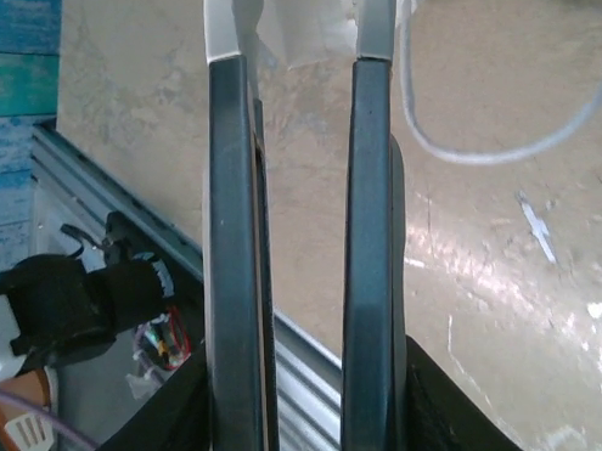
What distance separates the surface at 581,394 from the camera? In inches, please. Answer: About 9.6 in from the camera.
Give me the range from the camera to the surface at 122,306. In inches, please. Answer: The surface at 122,306 sits about 16.5 in away.
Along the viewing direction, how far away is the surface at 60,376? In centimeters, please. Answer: The surface at 60,376 sits about 71.0 cm away.
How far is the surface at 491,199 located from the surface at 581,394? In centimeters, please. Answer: roughly 10.7 cm
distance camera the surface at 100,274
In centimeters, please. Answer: I'd say 42.4 cm.
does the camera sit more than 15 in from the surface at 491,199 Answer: No.
